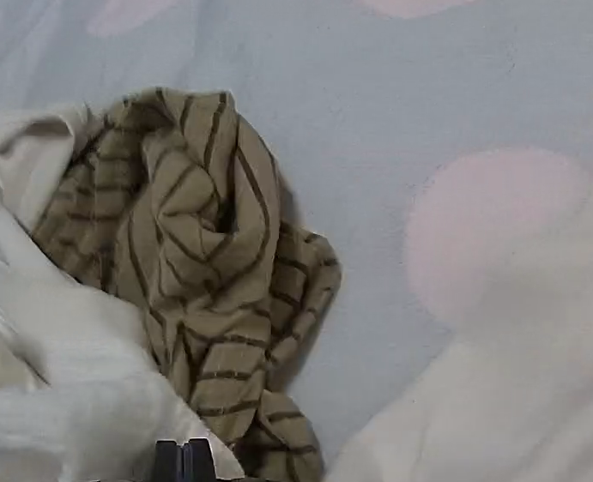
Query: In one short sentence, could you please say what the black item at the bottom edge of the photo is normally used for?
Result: It is normally used for grasping and holding objects.
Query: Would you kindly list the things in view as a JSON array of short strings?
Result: ["tan cloth with dark stripes", "white fabric on the left", "white fabric at the lower right", "light blue-grey fabric surface with pink spots", "black gripper tips"]
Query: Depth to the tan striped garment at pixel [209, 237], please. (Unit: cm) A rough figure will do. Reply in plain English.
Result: Seen from the camera, the tan striped garment at pixel [209, 237] lies at a depth of 19 cm.
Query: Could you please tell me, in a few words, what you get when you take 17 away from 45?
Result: Twenty-eight
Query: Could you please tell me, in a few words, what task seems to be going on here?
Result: Probably picking up or tidying crumpled cloths
